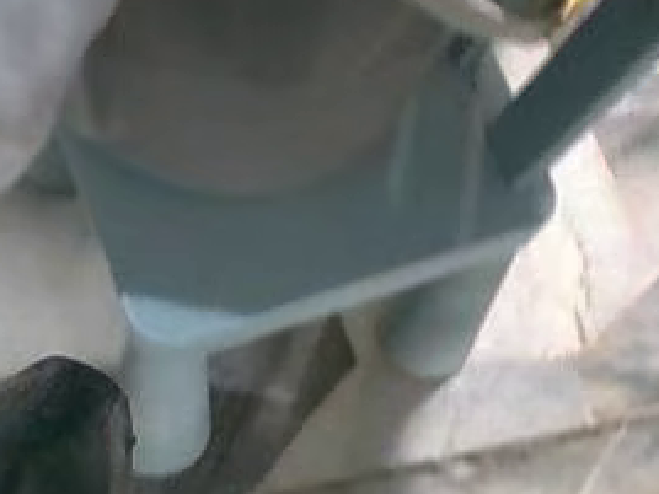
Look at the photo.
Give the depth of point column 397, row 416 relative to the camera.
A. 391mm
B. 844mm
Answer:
B. 844mm
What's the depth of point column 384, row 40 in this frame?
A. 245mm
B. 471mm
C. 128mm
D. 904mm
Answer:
B. 471mm
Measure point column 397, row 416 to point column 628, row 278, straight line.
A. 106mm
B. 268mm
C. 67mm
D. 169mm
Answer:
B. 268mm
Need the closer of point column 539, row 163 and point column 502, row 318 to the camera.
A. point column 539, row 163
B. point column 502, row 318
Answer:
A. point column 539, row 163
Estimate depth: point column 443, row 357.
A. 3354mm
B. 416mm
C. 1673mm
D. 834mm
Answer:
D. 834mm
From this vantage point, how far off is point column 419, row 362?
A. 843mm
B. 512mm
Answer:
A. 843mm
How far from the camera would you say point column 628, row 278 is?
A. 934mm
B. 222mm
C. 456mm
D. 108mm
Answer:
A. 934mm
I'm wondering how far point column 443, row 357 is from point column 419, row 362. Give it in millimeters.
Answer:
22mm
